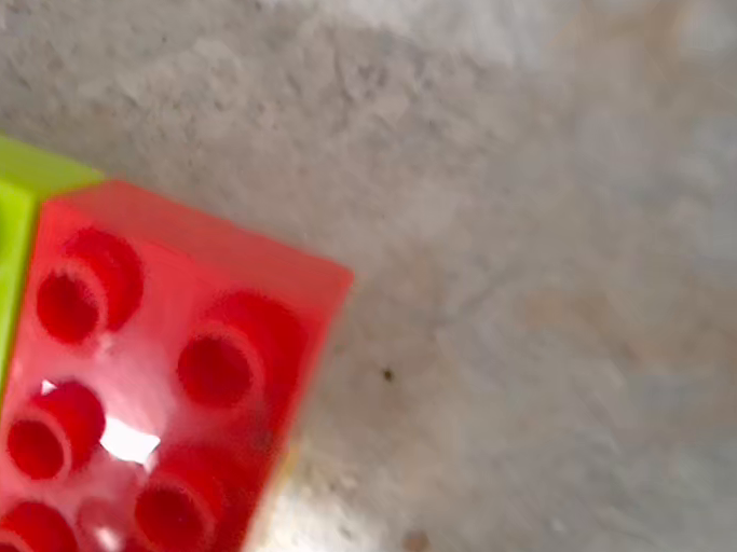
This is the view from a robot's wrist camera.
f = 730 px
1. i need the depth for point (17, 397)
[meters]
0.074
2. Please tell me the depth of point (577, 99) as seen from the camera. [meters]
0.101
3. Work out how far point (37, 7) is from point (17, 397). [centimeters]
6.3
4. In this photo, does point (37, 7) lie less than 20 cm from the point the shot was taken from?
yes
